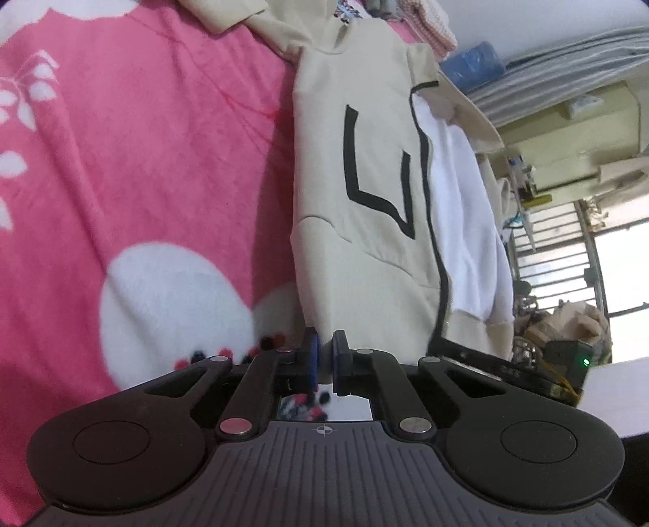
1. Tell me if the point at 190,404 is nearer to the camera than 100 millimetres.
yes
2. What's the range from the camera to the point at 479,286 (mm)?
451 millimetres
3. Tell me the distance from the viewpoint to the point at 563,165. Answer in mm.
1748 millimetres
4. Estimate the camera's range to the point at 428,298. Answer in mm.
323 millimetres
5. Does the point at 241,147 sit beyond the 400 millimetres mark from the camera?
no
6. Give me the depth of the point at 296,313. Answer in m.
0.205 metres
